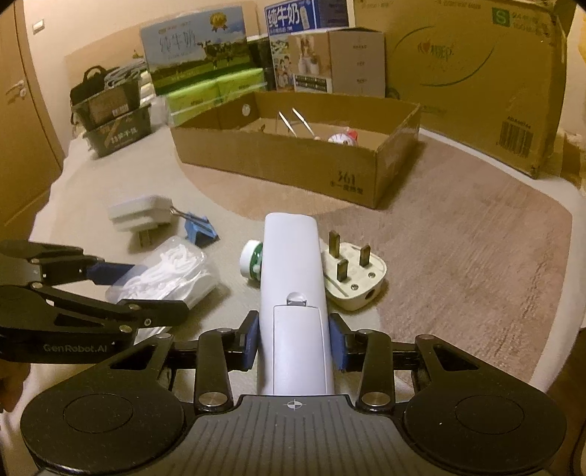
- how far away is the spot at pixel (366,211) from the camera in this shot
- 11.1 in
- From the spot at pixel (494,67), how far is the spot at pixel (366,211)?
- 12.7 in
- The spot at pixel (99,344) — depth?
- 3.9 in
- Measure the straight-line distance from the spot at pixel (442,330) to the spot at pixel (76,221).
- 20.0 in
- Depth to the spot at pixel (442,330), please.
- 6.7 in
